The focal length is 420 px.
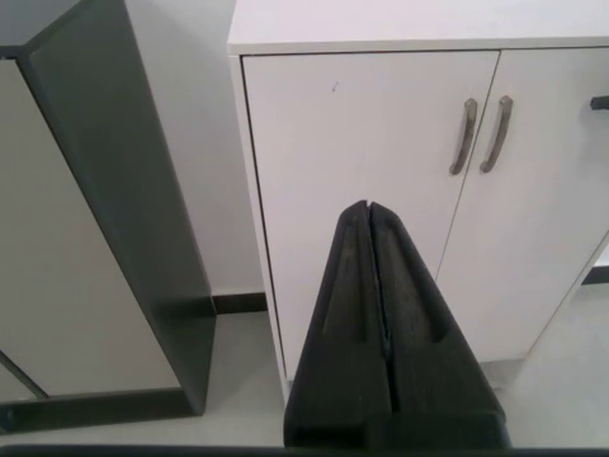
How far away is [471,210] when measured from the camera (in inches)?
19.33

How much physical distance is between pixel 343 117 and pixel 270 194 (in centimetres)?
11.3

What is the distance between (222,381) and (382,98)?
728 millimetres

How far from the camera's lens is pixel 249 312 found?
101.4 cm

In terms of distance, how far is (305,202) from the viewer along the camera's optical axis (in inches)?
18.14

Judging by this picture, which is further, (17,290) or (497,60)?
(17,290)

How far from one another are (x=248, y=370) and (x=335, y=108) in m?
0.694

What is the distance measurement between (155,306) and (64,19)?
36.8 cm

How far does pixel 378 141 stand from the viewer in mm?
414

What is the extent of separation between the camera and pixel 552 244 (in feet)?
1.783

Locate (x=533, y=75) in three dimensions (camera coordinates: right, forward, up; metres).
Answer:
(0.211, 0.375, 0.141)

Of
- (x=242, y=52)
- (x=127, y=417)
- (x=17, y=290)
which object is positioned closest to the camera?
(x=242, y=52)

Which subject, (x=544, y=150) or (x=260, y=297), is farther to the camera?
(x=260, y=297)

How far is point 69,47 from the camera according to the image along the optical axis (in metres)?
0.427

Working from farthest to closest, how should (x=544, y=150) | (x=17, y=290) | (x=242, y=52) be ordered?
(x=17, y=290)
(x=544, y=150)
(x=242, y=52)

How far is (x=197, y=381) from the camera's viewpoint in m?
0.817

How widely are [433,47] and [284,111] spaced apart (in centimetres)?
13.9

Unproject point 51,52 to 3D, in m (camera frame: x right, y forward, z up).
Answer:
(-0.227, 0.395, 0.158)

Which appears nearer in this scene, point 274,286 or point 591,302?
point 274,286

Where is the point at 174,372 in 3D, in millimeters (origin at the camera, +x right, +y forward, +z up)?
(-216, 711, -240)

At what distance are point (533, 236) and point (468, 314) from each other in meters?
0.180

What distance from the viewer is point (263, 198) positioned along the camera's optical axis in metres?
0.451

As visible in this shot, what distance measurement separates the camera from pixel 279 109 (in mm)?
382
